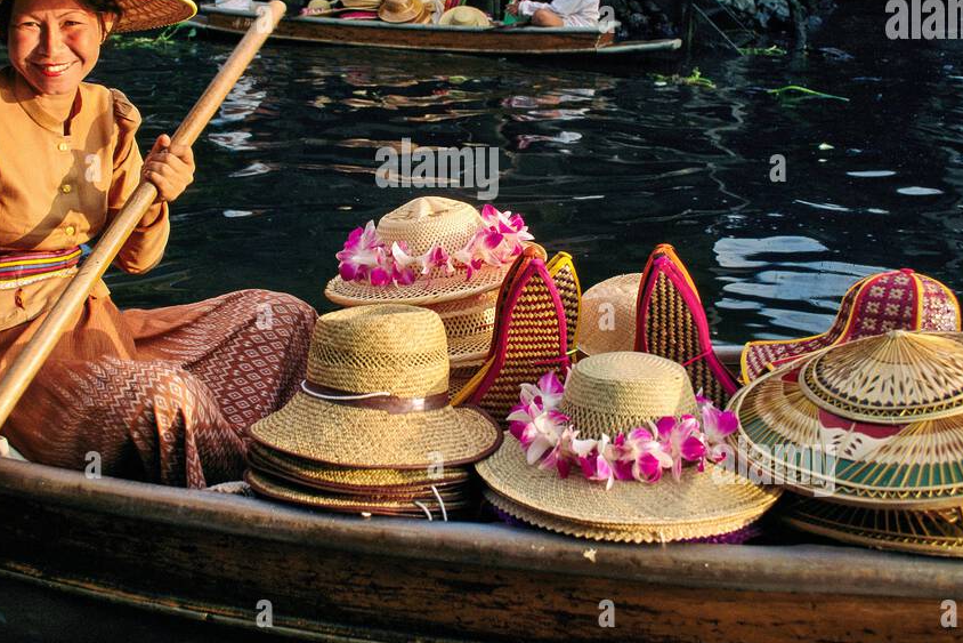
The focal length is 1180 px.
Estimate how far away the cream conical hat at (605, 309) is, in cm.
365.0
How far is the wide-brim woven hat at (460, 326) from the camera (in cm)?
355.1
